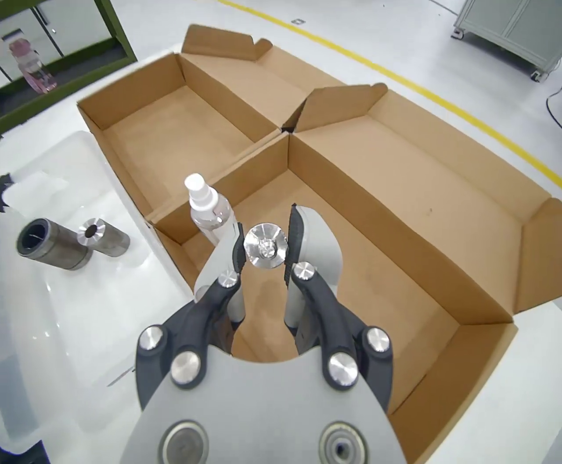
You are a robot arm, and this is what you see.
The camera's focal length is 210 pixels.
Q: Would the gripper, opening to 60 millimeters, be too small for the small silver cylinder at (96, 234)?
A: no
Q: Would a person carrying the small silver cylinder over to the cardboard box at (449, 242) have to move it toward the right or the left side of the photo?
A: right
